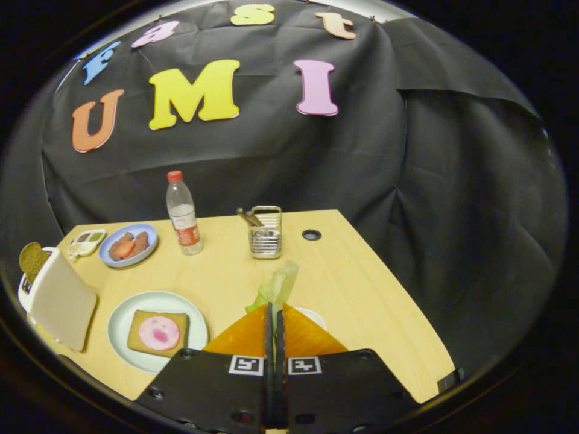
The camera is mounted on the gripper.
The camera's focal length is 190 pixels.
The pink slice at <160, 333> lies at roughly 19.4 centimeters from the camera.
In this image, pixel <157, 267> is behind pixel <185, 291> by roughly 5.4 centimeters.
Pixel <376, 133> sits 70.0 centimeters from the camera.
With pixel <383, 313> set to zero depth, pixel <298, 204> sits at 55.1 centimeters.
Between the pink slice at <160, 333> and pixel <157, 267>, the distance is 23.1 centimeters.
Pixel <320, 172> sits 78.8 centimeters from the camera.
distance from pixel <185, 291> to pixel <298, 204> is roughly 61.8 centimeters
Looking through the camera, pixel <408, 220> is about 75.2 centimeters away.
